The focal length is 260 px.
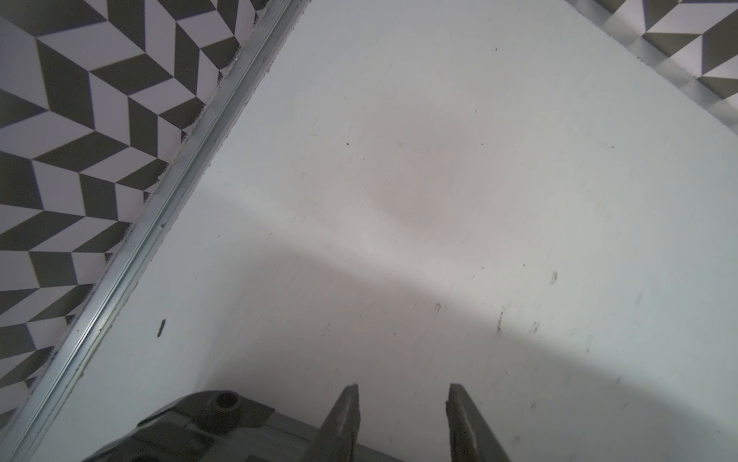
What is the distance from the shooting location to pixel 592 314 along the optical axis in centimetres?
17.1

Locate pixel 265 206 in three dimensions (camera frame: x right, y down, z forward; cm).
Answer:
(-7.2, -1.7, 16.6)

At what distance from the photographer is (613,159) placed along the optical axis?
0.178 metres

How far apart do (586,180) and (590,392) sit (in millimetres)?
131

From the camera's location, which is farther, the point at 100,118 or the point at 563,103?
the point at 563,103

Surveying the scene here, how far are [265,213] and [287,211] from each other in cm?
1.4

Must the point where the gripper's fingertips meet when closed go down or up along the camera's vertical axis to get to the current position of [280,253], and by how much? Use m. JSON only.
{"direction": "up", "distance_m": 0.039}

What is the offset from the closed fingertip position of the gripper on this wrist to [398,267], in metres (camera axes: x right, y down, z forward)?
(0.013, -0.031, 0.069)

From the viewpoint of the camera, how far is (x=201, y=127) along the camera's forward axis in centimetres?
21.0

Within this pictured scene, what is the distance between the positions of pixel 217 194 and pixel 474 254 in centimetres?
17.1

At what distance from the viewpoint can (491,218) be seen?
170mm

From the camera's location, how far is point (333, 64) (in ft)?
0.561

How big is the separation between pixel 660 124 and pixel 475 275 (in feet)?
0.555

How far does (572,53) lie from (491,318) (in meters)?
0.182

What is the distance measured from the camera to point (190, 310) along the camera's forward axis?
0.530ft

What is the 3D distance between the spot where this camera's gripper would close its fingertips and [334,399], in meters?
0.079

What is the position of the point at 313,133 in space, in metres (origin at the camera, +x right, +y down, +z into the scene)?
(-0.042, -0.062, 0.169)

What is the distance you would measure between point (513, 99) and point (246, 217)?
19.2 centimetres

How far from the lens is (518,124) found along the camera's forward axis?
0.175 m

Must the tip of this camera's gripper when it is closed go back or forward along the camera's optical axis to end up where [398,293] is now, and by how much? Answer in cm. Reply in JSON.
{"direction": "forward", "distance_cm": 6.8}

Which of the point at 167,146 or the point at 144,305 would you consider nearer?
the point at 144,305

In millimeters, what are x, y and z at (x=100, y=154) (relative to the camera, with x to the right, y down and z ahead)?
(-176, -48, 164)

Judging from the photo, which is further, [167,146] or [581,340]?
[167,146]

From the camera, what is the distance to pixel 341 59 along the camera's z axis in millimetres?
171

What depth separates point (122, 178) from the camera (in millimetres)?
185
